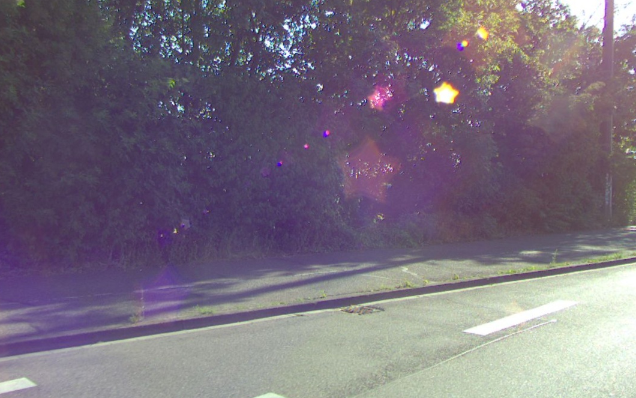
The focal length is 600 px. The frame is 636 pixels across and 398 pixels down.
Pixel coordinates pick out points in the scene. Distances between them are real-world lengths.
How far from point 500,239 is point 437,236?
189cm

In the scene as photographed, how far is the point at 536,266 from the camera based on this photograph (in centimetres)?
1194

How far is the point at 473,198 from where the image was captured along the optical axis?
60.9ft

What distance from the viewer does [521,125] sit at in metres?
22.1

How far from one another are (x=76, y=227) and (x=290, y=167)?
4.90 m

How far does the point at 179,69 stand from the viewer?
11.0 metres

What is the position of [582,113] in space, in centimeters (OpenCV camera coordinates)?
(869, -277, 2151)

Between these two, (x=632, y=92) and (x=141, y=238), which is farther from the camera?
(x=632, y=92)

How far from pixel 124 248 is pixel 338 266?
380 centimetres

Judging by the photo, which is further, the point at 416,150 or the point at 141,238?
the point at 416,150

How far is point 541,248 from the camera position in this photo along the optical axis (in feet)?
49.7

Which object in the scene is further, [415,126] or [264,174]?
[415,126]

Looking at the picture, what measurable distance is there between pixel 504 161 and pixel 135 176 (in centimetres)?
1473

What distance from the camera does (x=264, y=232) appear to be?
41.9 feet

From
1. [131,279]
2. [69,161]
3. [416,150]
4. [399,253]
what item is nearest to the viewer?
[131,279]

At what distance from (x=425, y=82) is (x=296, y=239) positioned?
7.36 m

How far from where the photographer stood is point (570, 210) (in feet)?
71.5

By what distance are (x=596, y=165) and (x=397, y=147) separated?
34.6ft

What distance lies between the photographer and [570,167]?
74.1 feet

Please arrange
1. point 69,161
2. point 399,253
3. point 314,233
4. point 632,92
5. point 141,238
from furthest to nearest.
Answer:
point 632,92 → point 314,233 → point 399,253 → point 141,238 → point 69,161

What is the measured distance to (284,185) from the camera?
12.5 metres

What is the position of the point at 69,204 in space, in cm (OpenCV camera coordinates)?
(-391, 9, 896)

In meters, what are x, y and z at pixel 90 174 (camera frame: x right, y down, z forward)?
(-3.53, -0.37, 8.86)
